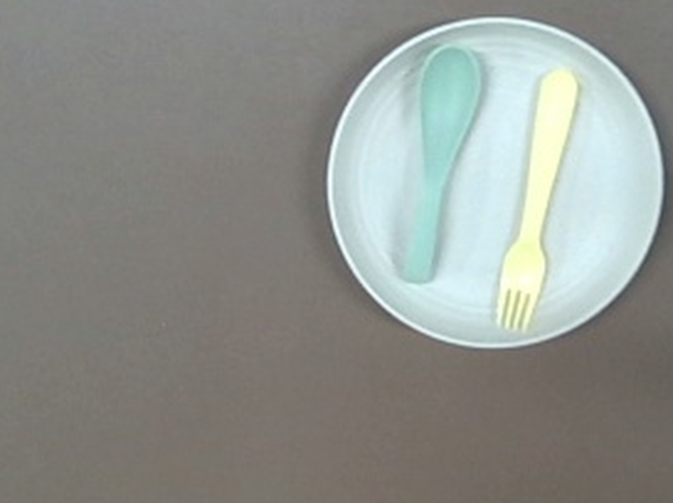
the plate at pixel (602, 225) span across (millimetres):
205
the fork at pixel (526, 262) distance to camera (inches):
24
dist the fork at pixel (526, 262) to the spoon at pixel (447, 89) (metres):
0.12
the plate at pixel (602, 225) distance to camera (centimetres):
59
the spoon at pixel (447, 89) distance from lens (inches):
23
